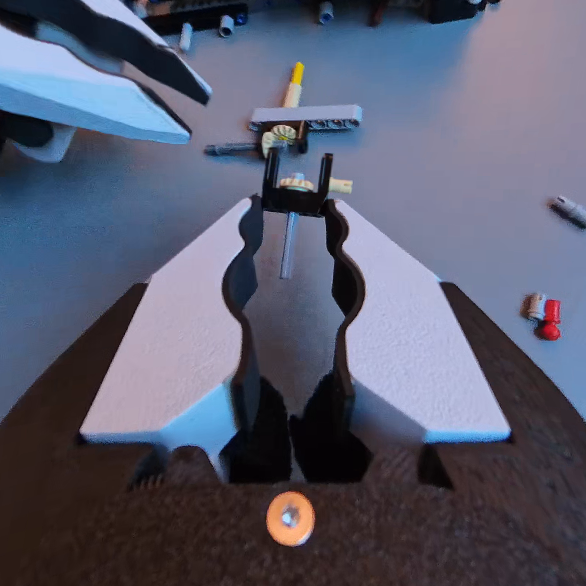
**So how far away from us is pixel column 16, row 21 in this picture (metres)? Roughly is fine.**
0.15

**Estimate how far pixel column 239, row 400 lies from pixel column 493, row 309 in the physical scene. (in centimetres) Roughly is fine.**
12

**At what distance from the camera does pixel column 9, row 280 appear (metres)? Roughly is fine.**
0.20

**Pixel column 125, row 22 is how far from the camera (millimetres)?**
143

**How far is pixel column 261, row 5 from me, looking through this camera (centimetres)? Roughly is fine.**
20

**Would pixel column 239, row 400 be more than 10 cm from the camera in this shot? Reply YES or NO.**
NO

